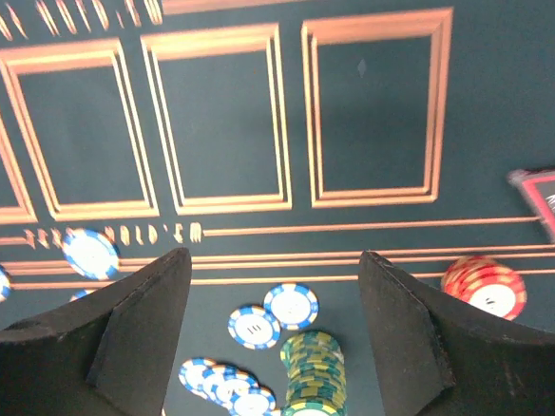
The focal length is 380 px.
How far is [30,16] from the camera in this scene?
0.215 metres

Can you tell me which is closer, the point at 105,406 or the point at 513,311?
the point at 105,406

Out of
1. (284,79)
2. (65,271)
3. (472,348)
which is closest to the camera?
(472,348)

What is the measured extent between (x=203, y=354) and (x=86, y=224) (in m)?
0.137

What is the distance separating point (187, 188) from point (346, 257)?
0.383 feet

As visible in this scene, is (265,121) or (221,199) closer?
(265,121)

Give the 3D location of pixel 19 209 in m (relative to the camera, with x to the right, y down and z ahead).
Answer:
(-0.183, 0.001, 0.264)

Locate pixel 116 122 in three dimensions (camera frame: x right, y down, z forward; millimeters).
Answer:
(-101, -54, 234)

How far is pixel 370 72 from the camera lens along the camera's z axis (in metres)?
0.210

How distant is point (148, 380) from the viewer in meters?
0.103

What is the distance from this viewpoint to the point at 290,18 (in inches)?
8.01

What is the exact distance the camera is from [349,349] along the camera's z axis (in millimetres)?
287

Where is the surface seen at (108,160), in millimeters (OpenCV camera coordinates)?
(-110, -31, 244)

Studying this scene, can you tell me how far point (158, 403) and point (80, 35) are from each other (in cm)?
20.5

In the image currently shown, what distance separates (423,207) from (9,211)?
0.286m

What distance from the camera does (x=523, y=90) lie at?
0.678 ft

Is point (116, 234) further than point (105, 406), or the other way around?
point (116, 234)

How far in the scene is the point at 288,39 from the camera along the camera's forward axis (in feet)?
0.680

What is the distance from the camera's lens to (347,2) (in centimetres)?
19.8

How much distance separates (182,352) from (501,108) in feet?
0.935

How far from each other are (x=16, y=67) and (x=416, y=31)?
23.5 centimetres

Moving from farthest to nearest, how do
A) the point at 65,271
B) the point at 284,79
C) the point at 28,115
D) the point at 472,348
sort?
the point at 65,271
the point at 28,115
the point at 284,79
the point at 472,348

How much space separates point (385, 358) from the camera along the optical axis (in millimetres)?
113
